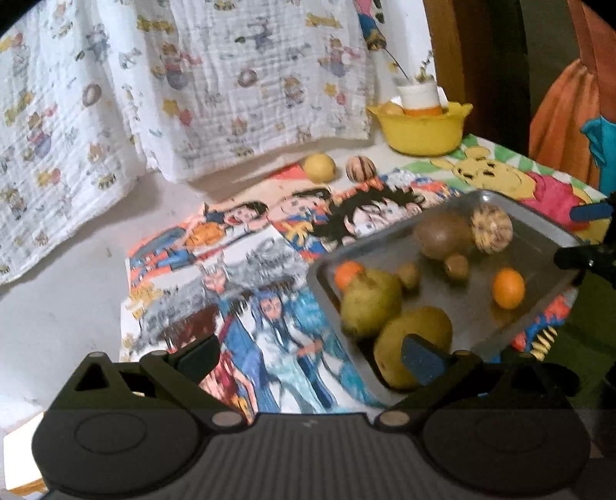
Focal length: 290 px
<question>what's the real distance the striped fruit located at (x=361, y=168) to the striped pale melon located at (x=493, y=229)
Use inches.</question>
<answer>10.5 inches.</answer>
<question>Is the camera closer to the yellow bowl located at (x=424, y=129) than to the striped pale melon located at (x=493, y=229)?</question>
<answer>No.</answer>
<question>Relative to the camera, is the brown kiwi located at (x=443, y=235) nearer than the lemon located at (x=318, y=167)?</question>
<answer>Yes.</answer>
